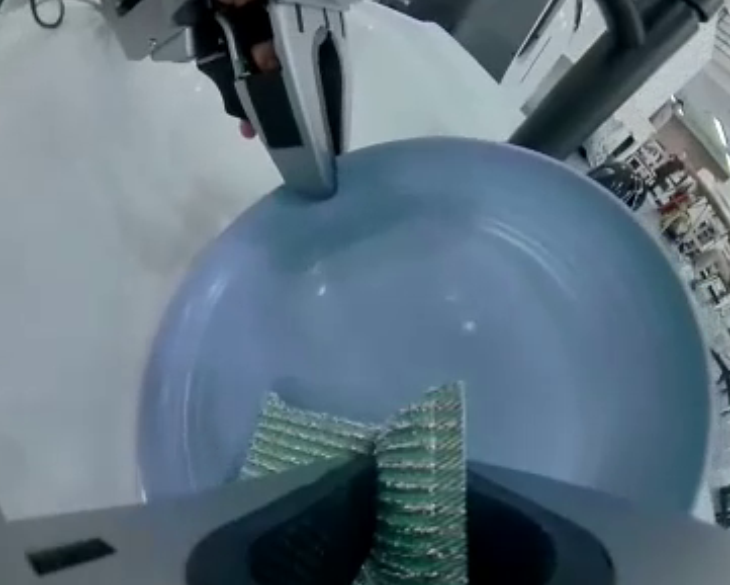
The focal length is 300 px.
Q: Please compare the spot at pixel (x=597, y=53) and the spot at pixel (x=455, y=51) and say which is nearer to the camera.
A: the spot at pixel (x=597, y=53)
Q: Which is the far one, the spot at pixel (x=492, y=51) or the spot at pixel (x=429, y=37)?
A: the spot at pixel (x=492, y=51)
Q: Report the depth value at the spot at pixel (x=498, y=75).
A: 1.029 meters
